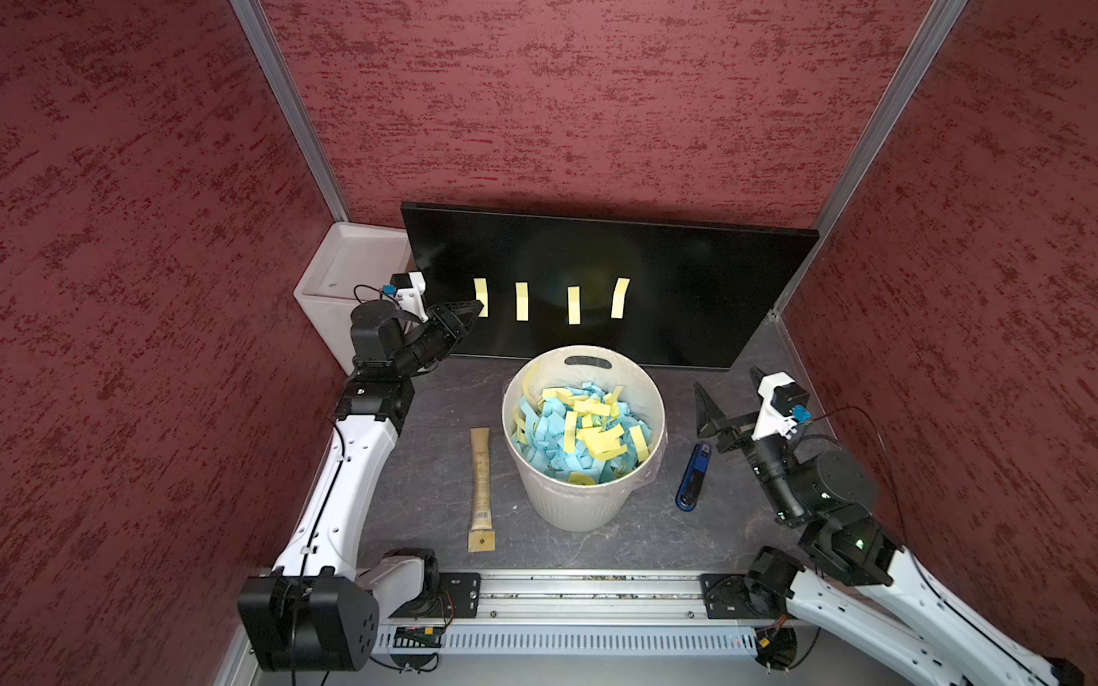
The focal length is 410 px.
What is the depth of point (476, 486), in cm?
87.8
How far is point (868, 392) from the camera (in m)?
0.91
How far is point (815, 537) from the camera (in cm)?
48.9
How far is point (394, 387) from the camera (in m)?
0.54
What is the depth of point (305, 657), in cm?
40.0
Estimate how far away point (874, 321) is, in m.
0.90
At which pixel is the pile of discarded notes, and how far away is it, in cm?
(583, 433), 70.1 cm
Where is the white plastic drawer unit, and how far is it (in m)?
(350, 268), 0.966 m
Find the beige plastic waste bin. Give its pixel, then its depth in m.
(568, 506), 0.687 m
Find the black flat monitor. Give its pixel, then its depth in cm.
(680, 295), 115.7 cm
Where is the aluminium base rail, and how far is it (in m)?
(508, 597), 0.761 m
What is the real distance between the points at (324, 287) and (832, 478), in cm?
99.0
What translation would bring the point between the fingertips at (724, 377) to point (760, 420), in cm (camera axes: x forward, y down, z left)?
-10.1, 4.5, -0.7
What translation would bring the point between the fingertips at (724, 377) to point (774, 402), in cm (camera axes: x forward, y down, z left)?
-11.9, 2.0, -1.5
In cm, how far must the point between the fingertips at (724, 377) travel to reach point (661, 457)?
15.7
